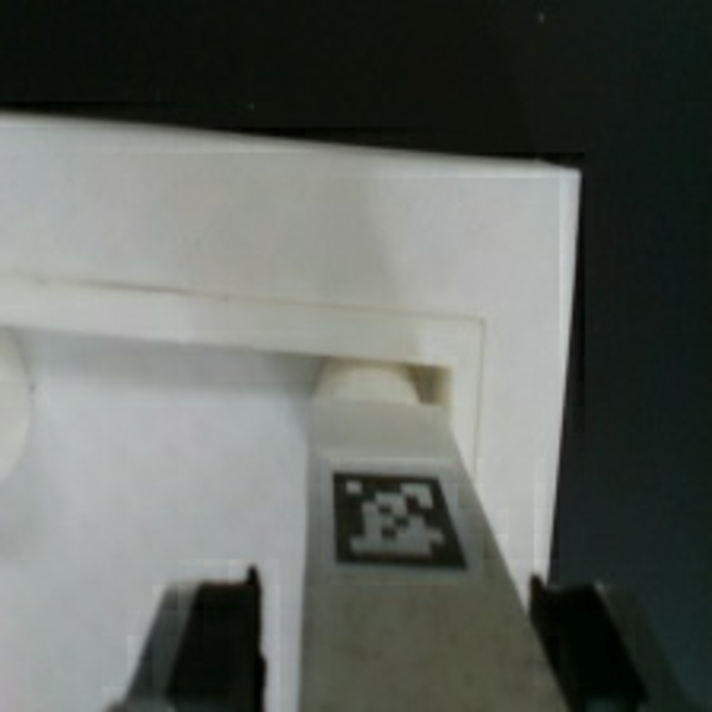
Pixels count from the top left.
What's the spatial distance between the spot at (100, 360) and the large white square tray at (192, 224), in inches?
approx. 2.0 inches
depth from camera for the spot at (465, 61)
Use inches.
approx. 5.4 inches
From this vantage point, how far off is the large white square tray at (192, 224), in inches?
approx. 4.4 inches
